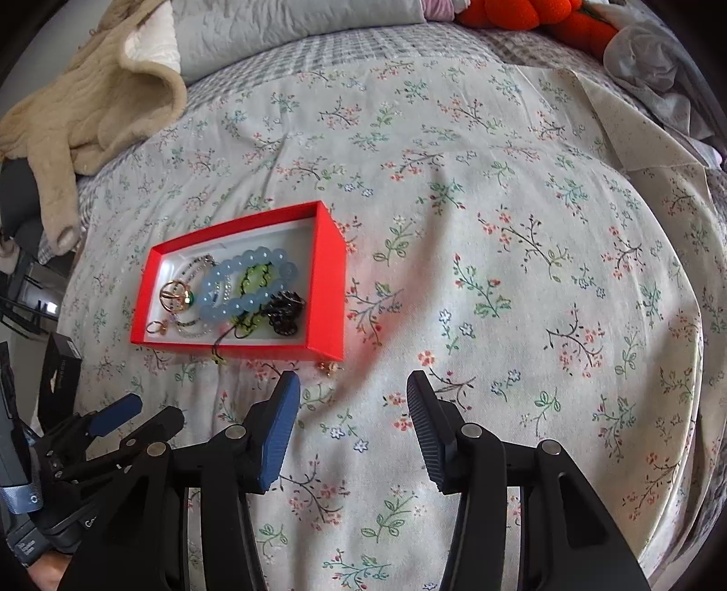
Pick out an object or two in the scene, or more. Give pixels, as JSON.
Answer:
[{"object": "orange plush", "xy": [536, 14]}]

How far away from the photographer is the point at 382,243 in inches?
8.40

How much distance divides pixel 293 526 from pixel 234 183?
0.358 m

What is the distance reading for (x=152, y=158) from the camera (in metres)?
0.359

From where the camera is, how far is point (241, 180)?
290 mm

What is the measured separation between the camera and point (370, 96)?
28.4cm

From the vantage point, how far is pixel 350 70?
0.916ft

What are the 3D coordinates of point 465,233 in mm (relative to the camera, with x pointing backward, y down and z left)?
(-197, -57, -84)

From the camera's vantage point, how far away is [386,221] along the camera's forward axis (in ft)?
0.717

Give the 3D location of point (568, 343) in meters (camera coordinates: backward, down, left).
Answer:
(-0.155, 0.026, -0.150)

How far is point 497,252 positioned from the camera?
0.190 metres

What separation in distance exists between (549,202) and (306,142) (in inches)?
10.86

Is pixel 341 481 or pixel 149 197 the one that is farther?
pixel 149 197

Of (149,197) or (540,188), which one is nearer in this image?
(540,188)

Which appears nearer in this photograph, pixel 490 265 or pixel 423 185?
pixel 490 265

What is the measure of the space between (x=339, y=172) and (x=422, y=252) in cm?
11.8

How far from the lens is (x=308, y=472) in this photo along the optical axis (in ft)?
0.554

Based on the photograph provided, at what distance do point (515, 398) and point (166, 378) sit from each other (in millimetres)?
300
